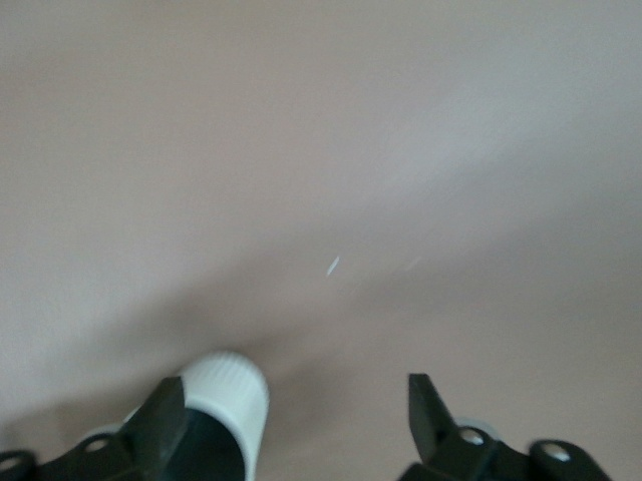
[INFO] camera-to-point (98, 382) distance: 12.0 in
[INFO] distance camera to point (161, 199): 11.9 in
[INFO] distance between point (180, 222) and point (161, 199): 0.9 in
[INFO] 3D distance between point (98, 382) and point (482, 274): 12.4 in
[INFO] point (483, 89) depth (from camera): 11.9 in
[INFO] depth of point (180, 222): 11.9 in
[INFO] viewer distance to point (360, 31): 11.8 in
